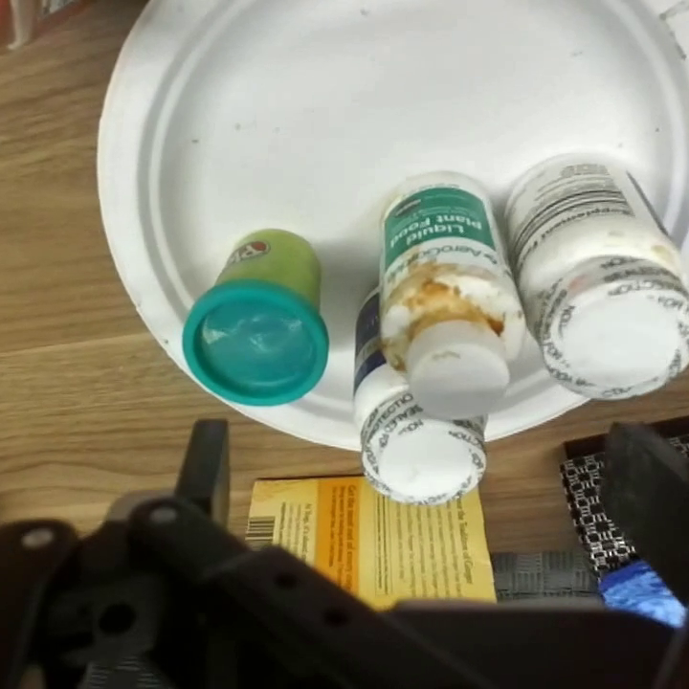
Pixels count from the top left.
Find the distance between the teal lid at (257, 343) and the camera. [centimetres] About 24.4 cm
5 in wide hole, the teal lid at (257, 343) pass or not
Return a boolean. True
